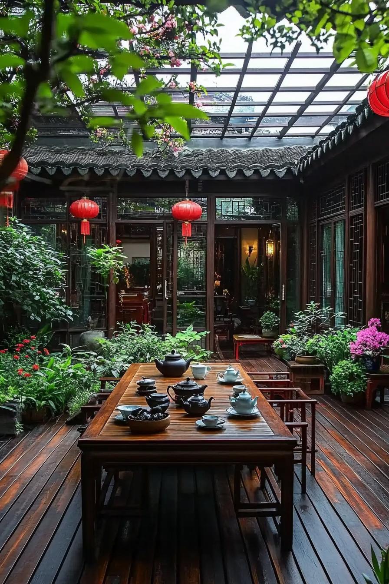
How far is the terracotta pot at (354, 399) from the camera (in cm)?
582.8
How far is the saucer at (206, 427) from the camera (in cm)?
278.1
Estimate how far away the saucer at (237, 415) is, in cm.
303.9
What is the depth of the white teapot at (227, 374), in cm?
390.6
